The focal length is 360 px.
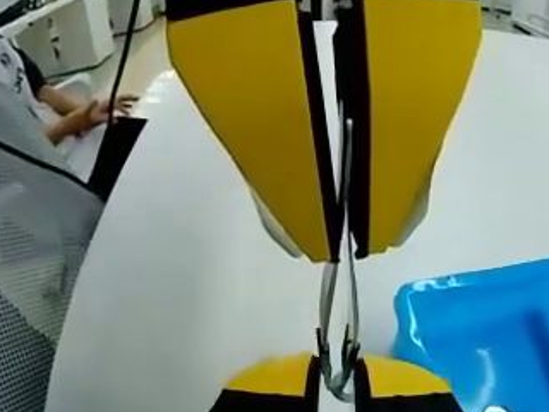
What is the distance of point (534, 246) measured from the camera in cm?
23.1

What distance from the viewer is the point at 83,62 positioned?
9.794 ft

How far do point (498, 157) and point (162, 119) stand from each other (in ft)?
1.28

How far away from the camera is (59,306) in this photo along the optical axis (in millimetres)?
245

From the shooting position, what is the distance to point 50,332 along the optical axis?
23.1cm

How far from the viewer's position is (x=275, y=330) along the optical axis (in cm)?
21.3

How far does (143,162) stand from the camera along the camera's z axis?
0.36 metres

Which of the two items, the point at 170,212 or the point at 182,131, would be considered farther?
the point at 182,131

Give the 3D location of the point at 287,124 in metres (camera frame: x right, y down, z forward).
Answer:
(0.002, -0.013, 0.056)

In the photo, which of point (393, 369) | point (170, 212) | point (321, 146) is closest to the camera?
point (321, 146)

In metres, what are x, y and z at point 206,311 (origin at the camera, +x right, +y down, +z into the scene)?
(-0.046, 0.068, 0.228)

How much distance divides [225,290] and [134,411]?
101 millimetres

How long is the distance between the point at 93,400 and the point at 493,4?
15.871 feet

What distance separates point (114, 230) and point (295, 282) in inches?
6.41

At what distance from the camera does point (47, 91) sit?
2.613 ft

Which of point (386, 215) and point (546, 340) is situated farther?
point (546, 340)

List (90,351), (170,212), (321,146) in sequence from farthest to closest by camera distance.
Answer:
1. (170,212)
2. (90,351)
3. (321,146)

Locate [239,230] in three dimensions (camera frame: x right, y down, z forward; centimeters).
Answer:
(-2.7, 1.9, 27.8)

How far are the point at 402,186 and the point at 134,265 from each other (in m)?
0.24

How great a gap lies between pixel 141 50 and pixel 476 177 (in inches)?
139.79

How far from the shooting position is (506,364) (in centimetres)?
16.9

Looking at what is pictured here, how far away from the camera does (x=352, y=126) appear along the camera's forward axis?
59mm

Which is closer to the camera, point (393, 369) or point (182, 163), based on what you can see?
point (393, 369)
